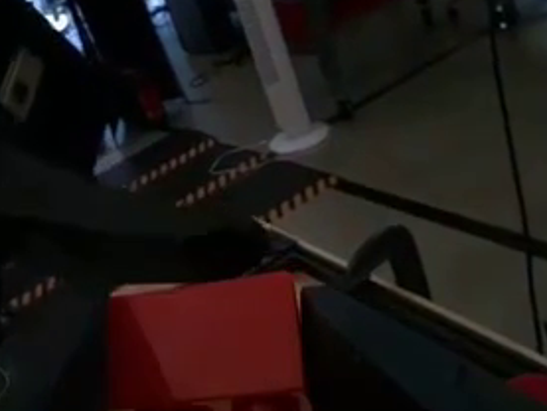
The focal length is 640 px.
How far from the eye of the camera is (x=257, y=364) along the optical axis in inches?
3.83

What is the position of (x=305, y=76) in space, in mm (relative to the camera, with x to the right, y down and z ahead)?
(154, -703, 3577)

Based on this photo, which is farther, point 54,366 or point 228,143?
point 228,143

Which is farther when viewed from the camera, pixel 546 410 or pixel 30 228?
pixel 30 228

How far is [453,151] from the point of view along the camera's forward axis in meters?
2.71

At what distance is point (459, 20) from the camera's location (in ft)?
13.14

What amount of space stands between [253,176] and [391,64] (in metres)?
1.17

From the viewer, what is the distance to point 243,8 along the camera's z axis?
2.92m

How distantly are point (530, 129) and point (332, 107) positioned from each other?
3.235 feet

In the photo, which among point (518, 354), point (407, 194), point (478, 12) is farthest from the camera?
point (478, 12)

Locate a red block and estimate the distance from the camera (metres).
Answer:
(202,358), 0.098 metres

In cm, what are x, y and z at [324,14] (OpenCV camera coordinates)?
(22.2, -88.3, 305.9)

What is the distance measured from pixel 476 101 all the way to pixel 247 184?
107.4 cm

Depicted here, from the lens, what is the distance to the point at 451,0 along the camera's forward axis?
4.06 metres

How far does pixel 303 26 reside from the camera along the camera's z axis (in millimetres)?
3292

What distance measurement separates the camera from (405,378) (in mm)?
76

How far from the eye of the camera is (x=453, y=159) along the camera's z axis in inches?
104.28

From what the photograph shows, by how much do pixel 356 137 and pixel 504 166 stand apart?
0.78m
